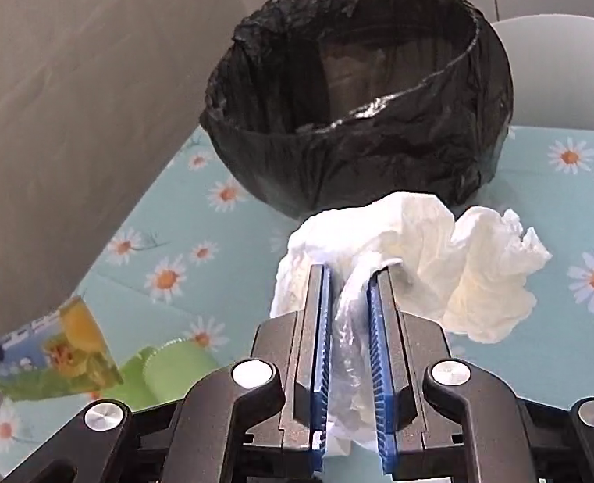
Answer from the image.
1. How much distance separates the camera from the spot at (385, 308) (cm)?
10.5 cm
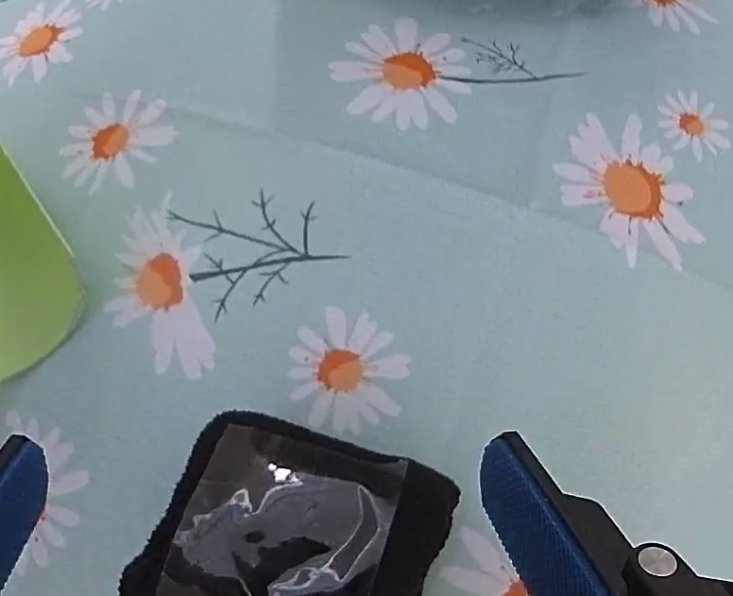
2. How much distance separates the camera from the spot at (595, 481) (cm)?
17.6 cm
